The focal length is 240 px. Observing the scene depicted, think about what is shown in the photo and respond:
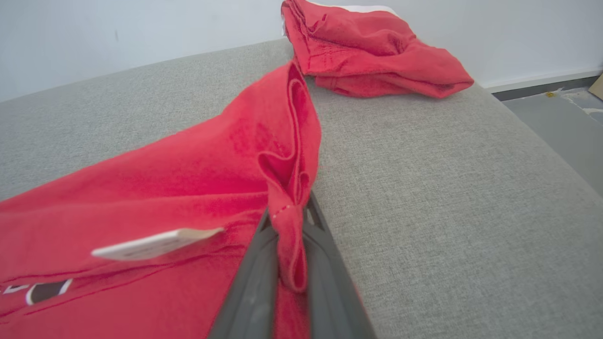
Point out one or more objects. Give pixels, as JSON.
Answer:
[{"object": "held hem", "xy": [289, 238]}, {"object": "red hem", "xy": [291, 211]}, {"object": "white label", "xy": [155, 243]}, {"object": "floor", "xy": [564, 116]}]

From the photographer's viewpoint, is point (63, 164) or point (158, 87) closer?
point (63, 164)

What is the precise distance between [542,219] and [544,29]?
0.728 m

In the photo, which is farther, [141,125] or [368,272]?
[141,125]

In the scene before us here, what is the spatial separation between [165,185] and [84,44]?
0.493 m

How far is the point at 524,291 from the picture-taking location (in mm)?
115

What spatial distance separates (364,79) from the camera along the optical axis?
0.214 m

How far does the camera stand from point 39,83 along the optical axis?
0.469 meters

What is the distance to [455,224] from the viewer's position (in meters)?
0.143

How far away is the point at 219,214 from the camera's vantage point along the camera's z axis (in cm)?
14.3

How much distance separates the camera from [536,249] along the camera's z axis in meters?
0.128

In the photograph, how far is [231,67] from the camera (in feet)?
0.996

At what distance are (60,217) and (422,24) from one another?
66.3 centimetres

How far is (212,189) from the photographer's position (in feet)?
0.499

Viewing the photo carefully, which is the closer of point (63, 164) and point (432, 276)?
point (432, 276)

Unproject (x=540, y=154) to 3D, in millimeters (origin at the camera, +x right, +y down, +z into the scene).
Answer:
(179, -11, 175)

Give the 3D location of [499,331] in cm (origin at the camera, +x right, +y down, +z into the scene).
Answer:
(9.5, 7.8, 10.5)

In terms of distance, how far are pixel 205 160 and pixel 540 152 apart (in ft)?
0.793
